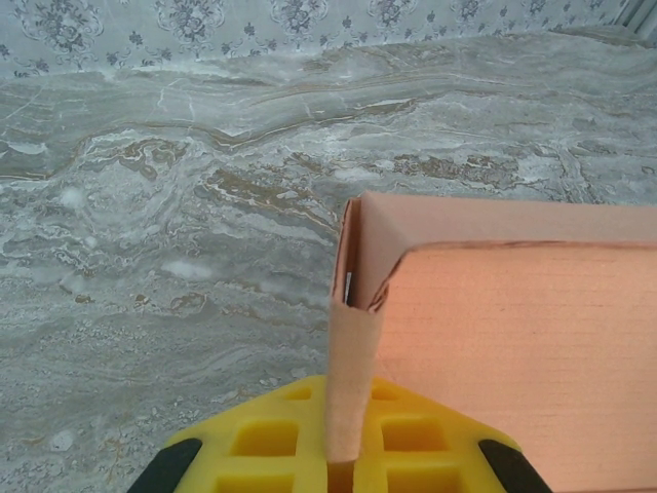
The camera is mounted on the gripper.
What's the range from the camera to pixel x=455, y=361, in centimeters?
10.2
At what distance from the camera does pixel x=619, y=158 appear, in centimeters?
40.1
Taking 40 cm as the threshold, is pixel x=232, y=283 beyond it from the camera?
nope
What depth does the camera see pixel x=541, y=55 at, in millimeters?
511
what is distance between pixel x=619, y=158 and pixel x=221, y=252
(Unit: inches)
15.6
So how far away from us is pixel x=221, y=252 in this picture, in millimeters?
282
